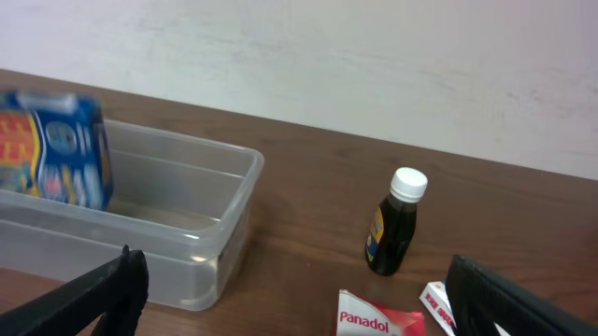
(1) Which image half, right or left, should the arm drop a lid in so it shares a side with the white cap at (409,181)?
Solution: Right.
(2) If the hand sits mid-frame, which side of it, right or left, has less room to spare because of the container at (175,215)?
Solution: Left.
